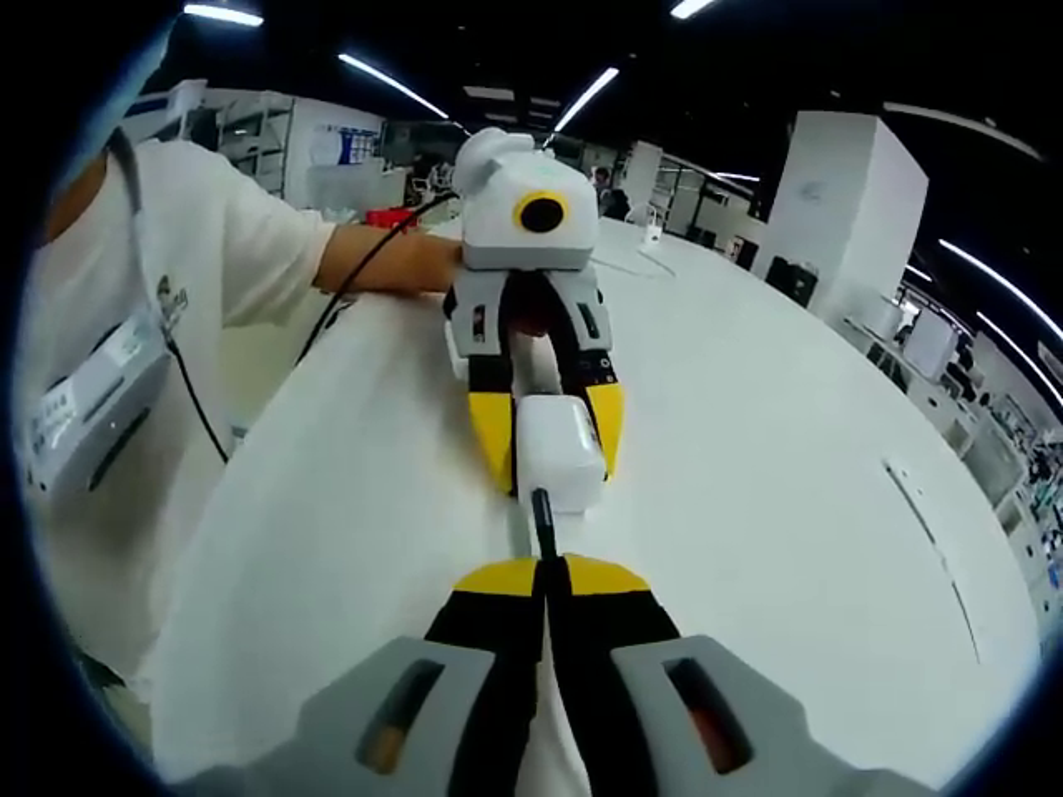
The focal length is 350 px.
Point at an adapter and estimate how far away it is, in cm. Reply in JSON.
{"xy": [557, 459], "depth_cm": 14.4}
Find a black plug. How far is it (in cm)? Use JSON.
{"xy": [540, 522], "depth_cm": 13.6}
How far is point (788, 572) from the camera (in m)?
0.150
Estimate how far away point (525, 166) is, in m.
0.169
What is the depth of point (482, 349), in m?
0.179
